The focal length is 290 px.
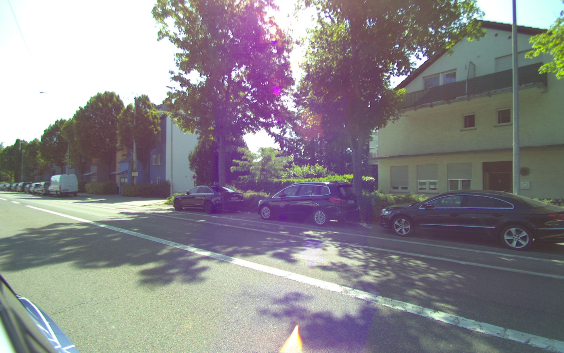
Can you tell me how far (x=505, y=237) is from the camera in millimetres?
7328

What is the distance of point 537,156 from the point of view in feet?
46.9

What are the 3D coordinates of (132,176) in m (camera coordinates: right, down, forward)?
(-15.73, 0.15, 31.81)

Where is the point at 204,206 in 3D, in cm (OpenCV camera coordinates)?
(-383, 159, 1540)

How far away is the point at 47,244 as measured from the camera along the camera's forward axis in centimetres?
687

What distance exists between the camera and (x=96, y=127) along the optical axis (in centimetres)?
3679

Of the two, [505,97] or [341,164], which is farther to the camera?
[341,164]

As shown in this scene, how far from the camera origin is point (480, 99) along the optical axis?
608 inches

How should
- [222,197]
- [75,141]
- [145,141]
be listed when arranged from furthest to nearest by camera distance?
1. [75,141]
2. [145,141]
3. [222,197]

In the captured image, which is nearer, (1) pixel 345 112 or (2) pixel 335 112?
(2) pixel 335 112

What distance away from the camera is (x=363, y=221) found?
38.8ft

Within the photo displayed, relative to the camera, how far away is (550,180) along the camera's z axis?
45.7 feet

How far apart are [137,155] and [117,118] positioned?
944cm

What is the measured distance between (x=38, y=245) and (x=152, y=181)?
3161 centimetres

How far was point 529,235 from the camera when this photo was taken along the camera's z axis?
22.8 ft

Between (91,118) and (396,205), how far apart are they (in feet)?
131

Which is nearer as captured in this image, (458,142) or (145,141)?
(458,142)

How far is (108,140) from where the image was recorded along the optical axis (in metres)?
37.3

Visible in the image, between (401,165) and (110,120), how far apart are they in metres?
35.7

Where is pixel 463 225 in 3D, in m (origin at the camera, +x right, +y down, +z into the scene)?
(4.92, 1.27, 7.73)

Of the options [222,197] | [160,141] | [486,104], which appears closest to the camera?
[222,197]

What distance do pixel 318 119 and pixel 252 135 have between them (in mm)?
8555

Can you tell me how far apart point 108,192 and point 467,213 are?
39.5 meters
